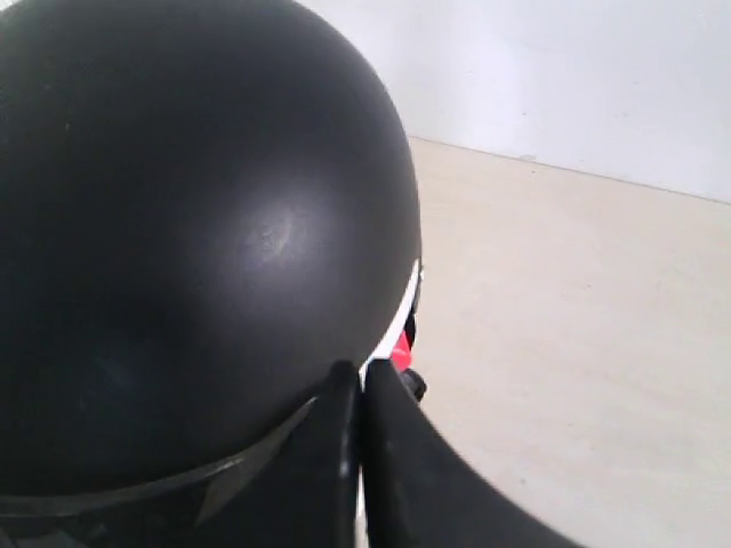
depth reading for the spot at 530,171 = 68.5 centimeters
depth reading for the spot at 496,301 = 57.5 centimeters
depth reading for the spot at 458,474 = 7.6 centimeters
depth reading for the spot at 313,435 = 8.6 centimeters
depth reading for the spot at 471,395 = 51.6 centimeters
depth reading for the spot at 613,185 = 65.0 centimeters
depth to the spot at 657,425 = 47.5 centimeters
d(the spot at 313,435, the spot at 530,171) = 64.7 centimeters
